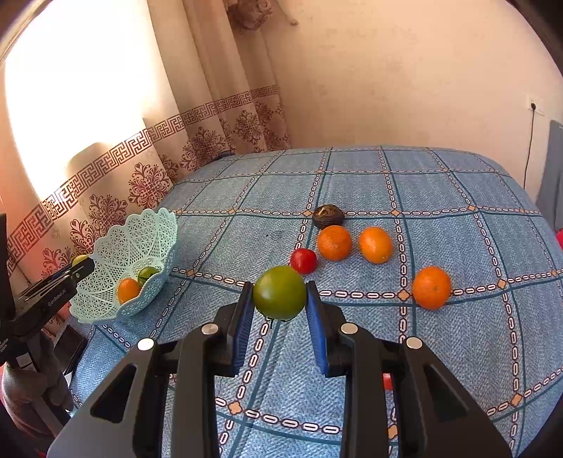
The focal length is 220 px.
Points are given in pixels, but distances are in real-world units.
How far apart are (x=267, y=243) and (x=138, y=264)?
0.218 metres

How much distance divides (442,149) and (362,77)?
0.662 meters

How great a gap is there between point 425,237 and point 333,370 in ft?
0.757

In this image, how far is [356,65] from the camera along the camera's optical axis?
29.40 inches

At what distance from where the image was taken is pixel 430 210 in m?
0.251

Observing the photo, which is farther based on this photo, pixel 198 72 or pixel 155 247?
pixel 198 72

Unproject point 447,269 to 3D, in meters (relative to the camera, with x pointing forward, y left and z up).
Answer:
(0.179, -0.180, -0.040)

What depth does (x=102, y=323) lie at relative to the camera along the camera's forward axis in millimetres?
160

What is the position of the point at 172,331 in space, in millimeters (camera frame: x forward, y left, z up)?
(200, 118, -109)

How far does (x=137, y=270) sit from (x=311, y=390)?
297 millimetres

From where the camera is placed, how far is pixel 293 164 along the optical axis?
0.456 m

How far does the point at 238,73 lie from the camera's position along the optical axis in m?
0.633

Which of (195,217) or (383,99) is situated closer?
(195,217)

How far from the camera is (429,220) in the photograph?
240 millimetres

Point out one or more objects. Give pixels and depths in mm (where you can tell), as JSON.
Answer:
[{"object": "red tomato", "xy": [304, 260], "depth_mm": 222}, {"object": "dark stand", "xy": [31, 353]}, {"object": "green tomato", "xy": [279, 292], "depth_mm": 104}, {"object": "dark fruit", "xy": [327, 216], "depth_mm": 267}, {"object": "plain wall", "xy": [405, 88], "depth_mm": 727}, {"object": "blue bedspread", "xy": [458, 197], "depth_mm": 245}]

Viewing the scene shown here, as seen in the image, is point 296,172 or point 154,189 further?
point 154,189

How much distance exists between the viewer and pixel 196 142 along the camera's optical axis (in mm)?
643

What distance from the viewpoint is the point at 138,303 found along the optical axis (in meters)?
0.186
